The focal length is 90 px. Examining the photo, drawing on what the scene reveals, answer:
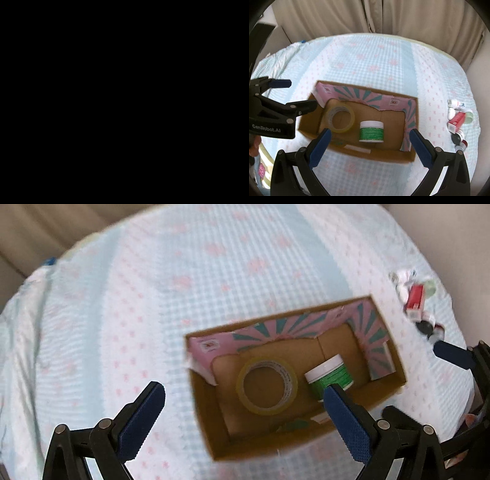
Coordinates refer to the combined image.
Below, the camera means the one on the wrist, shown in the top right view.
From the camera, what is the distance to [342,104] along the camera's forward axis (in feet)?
0.944

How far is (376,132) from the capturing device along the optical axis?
22.6 cm

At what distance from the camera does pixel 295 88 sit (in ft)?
1.242

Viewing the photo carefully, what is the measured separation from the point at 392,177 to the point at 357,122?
21.9cm

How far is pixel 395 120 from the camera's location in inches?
11.50

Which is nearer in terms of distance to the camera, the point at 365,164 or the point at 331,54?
the point at 365,164

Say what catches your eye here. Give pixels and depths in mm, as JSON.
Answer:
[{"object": "cardboard box", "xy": [380, 156], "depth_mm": 177}]

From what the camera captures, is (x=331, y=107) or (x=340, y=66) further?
(x=340, y=66)

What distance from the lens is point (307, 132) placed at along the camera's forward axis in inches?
8.70

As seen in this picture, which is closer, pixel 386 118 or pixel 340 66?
pixel 386 118

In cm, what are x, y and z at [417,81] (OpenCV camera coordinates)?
(21.4, -9.5, 35.9)

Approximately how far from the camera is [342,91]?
0.894 ft

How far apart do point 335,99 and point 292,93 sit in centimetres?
28.4

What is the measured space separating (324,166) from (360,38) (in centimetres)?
73.8

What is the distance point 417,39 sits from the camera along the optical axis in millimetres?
525

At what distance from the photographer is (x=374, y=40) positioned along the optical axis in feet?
1.652

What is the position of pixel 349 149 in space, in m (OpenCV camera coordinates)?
(-0.048, 0.109, 0.194)

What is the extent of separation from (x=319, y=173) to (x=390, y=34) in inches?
39.62
